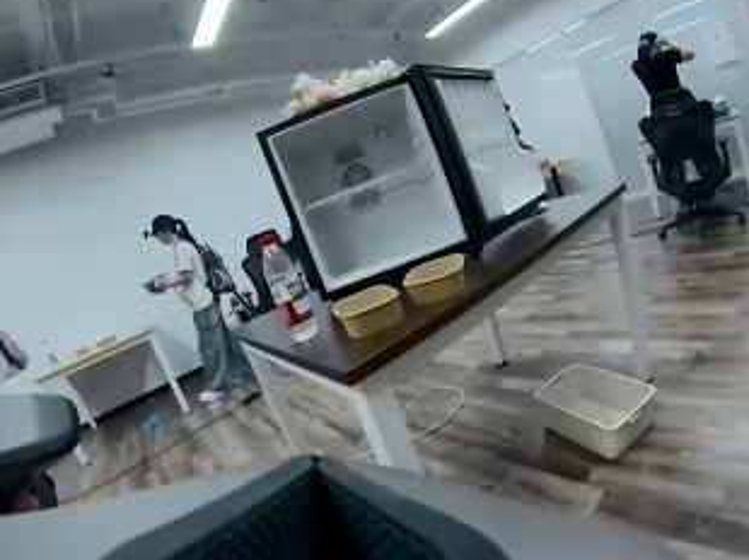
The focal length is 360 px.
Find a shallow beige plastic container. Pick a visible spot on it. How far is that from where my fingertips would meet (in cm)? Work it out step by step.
Where the fingertips would meet: at (300, 454), depth ≈ 10.7 cm
Shallow beige plastic container: at (368, 312), depth ≈ 61.6 cm
Ahead = object depth − fingertip depth = 61.6 − 10.7 = 50.9 cm
Right of the fingertips ≈ 8.3 cm
Down from the fingertips ≈ -0.3 cm
Total distance = √(ahead² + right² + down²) = √(50.9² + 8.3² + (-0.3)²) = 51.6 cm
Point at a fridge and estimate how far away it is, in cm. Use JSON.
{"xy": [411, 170], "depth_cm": 106.2}
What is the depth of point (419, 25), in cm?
473.1
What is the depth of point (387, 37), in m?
4.71
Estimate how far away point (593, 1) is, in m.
3.01
